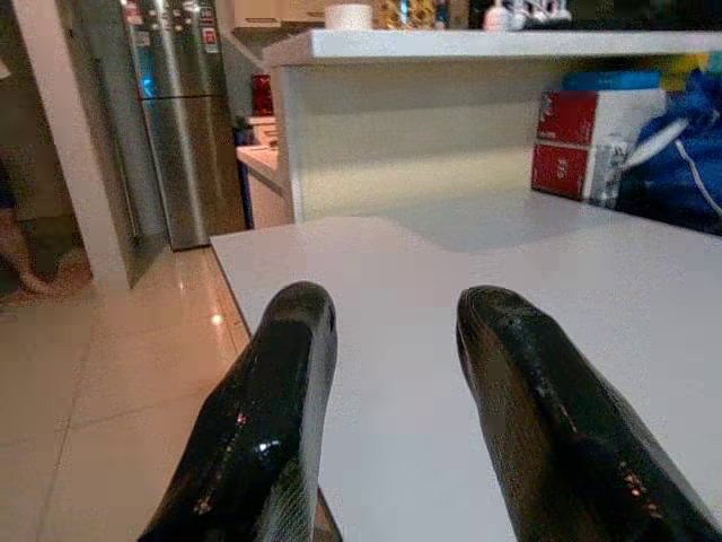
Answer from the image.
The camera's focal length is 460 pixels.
[request] depth from camera for pixel 307,507
In cm, please.
[reply] 6.8cm.
[request] What is the distance between the camera and pixel 326,295 (cm)?
[reply] 10.0cm.
[request] What distance is pixel 298,350 from the camera at (cm)?
[reply] 7.1cm.
[request] If I'm looking through this camera, how far away is pixel 317,446 (cm)?
[reply] 7.5cm.
[request] Of pixel 295,365 and pixel 493,165, which lies nearer to the camera?
[reply] Pixel 295,365.
[request] Camera-to-pixel 482,103 range (cm)?
[reply] 87.8cm.
[request] Give an estimate of the distance between pixel 326,295 and pixel 317,446. In cm, please.
[reply] 3.4cm.
